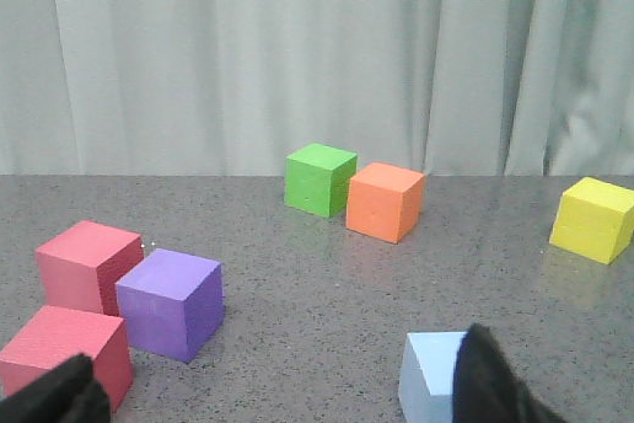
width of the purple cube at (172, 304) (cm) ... 9.3
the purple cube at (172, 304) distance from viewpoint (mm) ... 444
